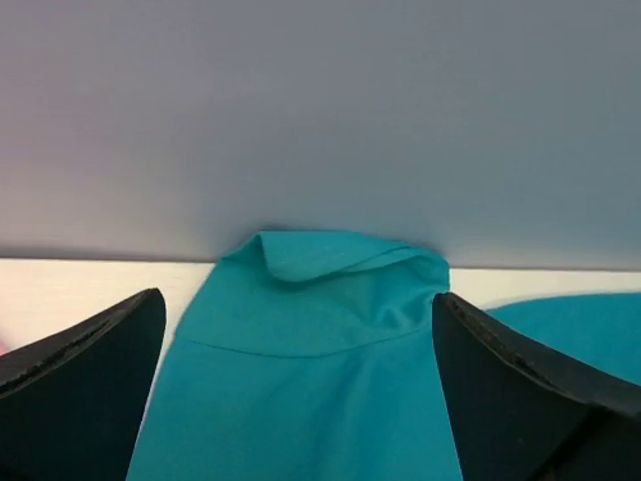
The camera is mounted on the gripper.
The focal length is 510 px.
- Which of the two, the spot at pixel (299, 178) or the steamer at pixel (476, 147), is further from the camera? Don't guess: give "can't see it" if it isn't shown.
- can't see it
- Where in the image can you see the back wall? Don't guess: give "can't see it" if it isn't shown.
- (319, 84)
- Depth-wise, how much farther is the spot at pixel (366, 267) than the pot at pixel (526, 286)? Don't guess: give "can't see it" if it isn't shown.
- can't see it
